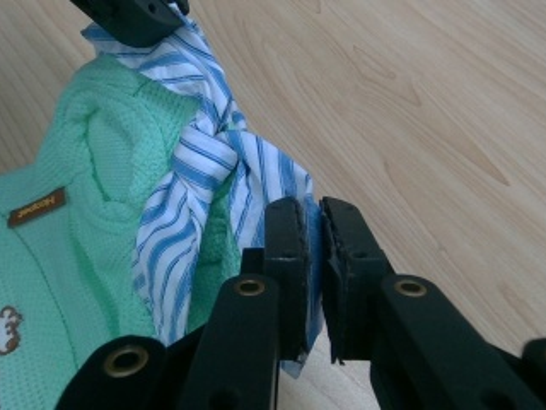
For the surface at [104, 57] and the surface at [16, 163], whose distance to the camera is larger?
the surface at [16, 163]
Work out how far the surface at [16, 118] is from the camera's viewpoint. Use centimeters.
21.4 centimeters
Less than 8 centimeters from the camera: is that where the surface at [9, 214] is? Reply YES or NO.
NO
Estimate how far from the lens the surface at [219, 96] is. Use centimeters.
10.5 centimeters
How far is the surface at [156, 207] from me, looking through this camera? Use centimeters.
9.8 centimeters
What's the range from the camera to the surface at [33, 240]? Use centimeters.
18.6 centimeters
Estimate the real-world distance between the surface at [16, 118] and the surface at [219, 96]. Use centimeters.
17.3 centimeters
